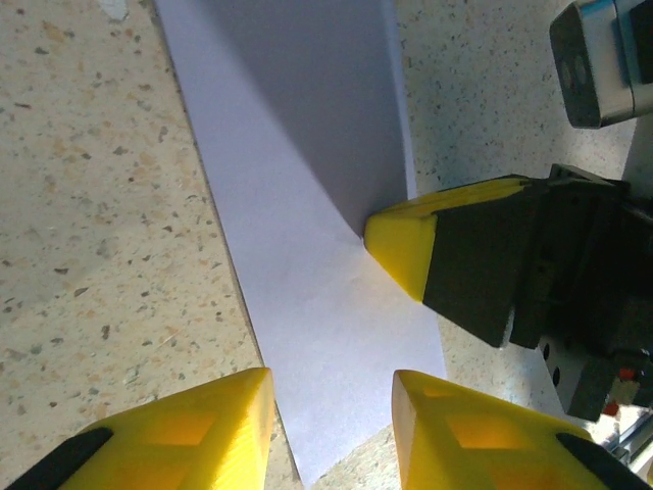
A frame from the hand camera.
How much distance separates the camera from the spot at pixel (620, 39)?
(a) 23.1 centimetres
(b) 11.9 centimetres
b
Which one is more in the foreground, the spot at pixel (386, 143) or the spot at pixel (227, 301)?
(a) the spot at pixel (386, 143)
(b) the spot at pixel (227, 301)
b
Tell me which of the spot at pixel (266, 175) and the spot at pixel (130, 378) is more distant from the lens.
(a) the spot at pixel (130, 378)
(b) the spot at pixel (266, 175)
b
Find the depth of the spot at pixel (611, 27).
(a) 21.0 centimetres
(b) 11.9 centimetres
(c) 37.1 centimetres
b
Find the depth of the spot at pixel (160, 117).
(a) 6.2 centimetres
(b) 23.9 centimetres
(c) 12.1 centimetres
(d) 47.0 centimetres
c
